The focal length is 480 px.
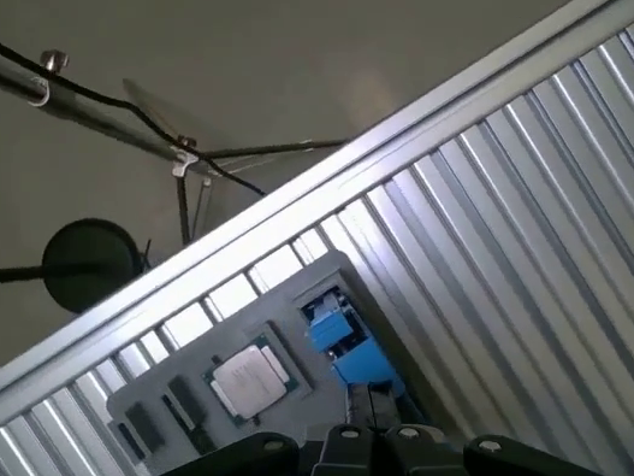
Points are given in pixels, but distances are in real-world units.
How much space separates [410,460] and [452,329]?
0.836ft

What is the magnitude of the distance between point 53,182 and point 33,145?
10.5 centimetres

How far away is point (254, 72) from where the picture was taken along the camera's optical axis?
1.165 meters

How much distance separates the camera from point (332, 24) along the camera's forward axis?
3.835ft

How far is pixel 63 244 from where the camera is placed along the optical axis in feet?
3.493

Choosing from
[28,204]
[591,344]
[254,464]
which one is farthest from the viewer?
[28,204]

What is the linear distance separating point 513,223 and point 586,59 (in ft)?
0.434

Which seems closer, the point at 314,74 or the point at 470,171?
the point at 470,171

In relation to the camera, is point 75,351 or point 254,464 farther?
point 75,351

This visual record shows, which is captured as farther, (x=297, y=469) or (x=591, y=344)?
(x=591, y=344)

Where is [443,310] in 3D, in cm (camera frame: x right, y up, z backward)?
(9.2, -5.3, -34.4)

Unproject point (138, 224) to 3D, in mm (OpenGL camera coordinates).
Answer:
(-421, 31, -1137)

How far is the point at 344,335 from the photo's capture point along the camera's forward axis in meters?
0.206

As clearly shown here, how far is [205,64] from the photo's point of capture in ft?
3.841

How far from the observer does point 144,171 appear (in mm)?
1146

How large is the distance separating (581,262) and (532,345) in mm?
71

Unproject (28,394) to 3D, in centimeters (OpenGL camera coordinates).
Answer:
(-21.1, -11.5, -34.6)

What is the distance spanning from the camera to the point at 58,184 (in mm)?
1152

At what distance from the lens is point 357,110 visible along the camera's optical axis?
3.776 feet

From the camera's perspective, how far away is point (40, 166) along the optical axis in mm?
1156

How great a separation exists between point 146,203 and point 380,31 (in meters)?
0.696

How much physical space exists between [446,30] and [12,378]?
45.12 inches

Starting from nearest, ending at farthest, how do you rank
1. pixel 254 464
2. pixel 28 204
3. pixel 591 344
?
pixel 254 464
pixel 591 344
pixel 28 204
